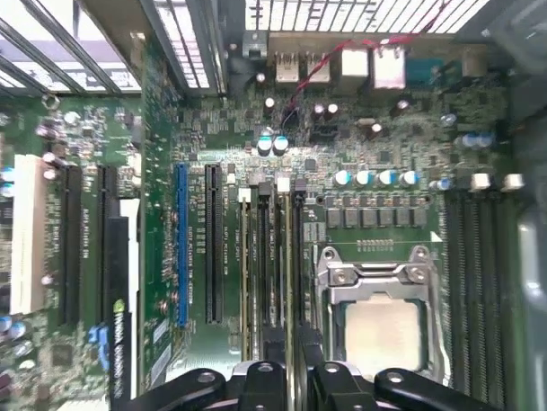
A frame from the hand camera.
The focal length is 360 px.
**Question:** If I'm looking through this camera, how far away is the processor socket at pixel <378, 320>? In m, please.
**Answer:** 0.204m from the camera.

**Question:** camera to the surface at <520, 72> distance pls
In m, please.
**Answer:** About 0.218m.

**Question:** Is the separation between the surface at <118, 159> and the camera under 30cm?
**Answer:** Yes

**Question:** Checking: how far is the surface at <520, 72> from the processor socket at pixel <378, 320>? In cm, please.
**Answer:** I get 17.4cm.

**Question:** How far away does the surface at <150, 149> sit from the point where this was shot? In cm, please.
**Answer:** 14.5cm, roughly.

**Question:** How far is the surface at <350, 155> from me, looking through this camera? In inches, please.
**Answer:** I'd estimate 8.6in.

